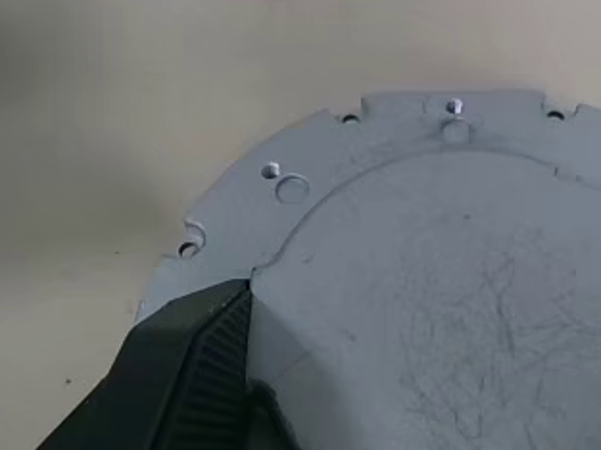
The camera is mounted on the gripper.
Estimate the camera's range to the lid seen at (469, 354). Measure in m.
0.088 meters from the camera.

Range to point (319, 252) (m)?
0.098 meters.

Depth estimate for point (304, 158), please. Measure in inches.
Estimated at 4.4 inches.

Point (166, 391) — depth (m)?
Maybe 0.069 meters.

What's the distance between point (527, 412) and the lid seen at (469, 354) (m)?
Around 0.009 meters.

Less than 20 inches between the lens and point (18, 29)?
Yes.

